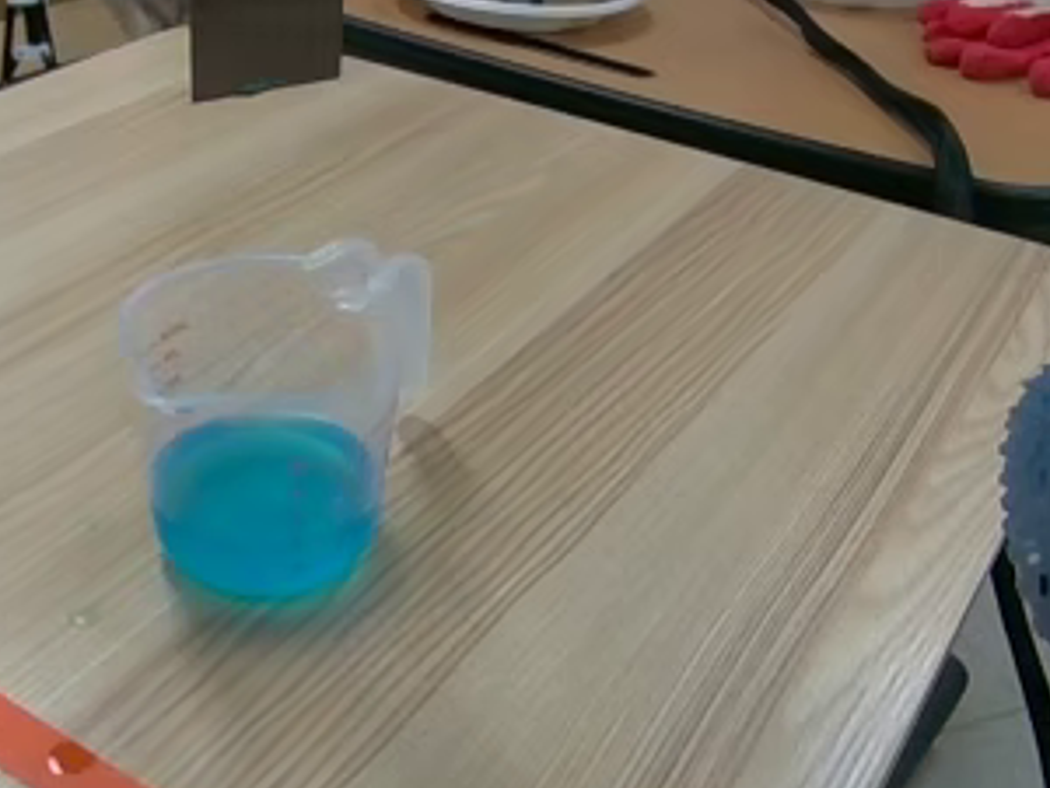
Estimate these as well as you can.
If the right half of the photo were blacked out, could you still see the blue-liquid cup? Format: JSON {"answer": "yes"}
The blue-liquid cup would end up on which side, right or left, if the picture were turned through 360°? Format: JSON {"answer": "left"}
